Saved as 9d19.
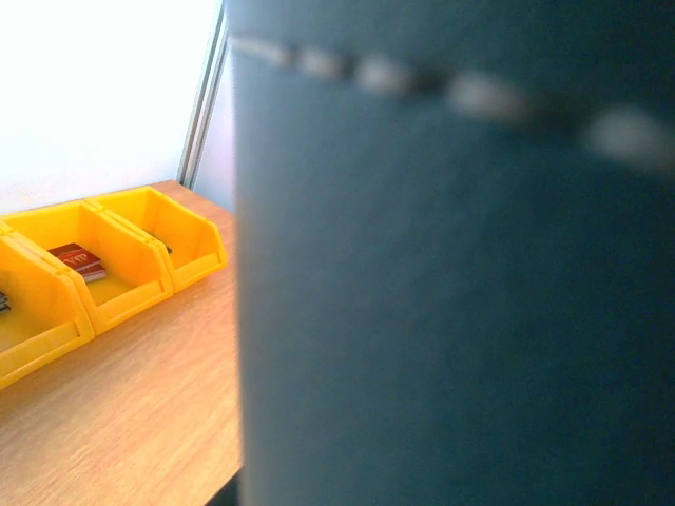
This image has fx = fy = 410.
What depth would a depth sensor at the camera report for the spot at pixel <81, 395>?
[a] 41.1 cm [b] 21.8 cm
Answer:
a
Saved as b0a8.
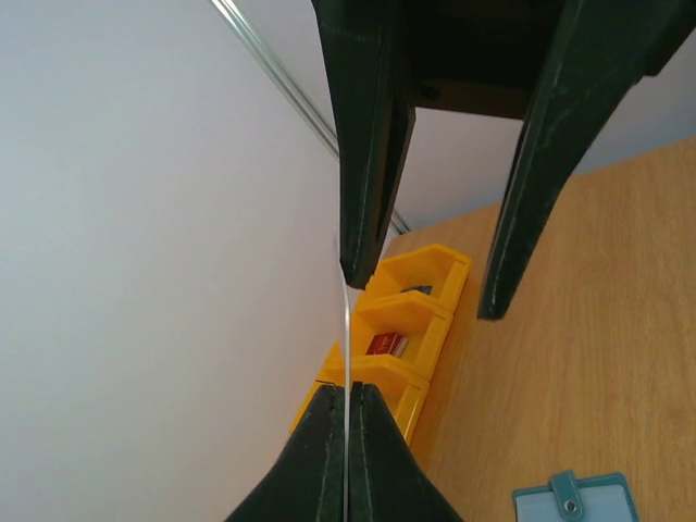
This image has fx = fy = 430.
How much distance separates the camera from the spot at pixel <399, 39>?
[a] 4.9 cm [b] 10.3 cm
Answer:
b
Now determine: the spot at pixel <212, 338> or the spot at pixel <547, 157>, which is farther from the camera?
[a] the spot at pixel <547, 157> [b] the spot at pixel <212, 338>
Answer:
b
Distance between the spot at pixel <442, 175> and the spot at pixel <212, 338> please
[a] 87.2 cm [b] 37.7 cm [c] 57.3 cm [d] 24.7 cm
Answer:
c
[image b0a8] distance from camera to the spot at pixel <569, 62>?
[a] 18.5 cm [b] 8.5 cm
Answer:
b
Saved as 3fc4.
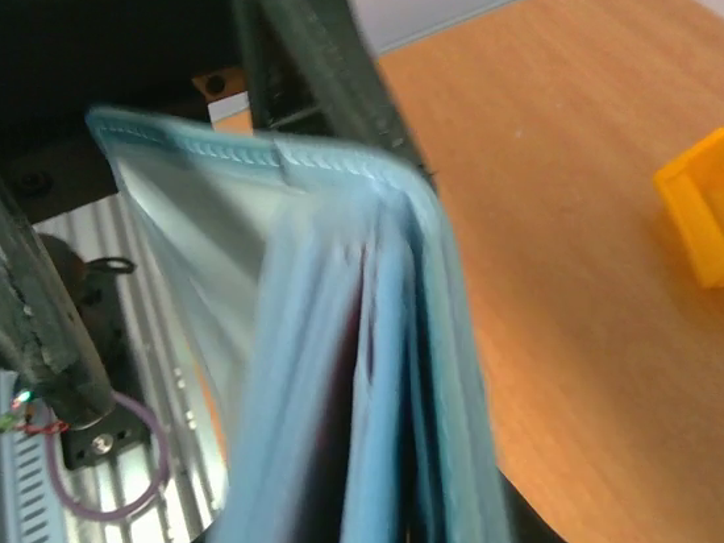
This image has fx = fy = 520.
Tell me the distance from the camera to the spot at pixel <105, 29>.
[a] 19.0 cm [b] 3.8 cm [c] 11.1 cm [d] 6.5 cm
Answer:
c
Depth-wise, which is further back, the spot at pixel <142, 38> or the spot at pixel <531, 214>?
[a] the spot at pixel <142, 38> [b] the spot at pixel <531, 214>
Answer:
b
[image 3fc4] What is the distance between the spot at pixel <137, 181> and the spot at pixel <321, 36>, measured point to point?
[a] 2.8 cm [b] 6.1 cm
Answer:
b
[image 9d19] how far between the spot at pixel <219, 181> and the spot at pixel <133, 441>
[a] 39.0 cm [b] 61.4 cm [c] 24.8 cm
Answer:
b
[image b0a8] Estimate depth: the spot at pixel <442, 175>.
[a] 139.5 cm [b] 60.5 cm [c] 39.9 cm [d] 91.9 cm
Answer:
d
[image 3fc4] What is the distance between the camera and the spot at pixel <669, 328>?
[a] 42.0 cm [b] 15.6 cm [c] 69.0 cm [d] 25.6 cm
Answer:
a
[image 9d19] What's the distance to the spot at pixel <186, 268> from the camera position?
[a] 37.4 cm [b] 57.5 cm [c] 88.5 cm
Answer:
b
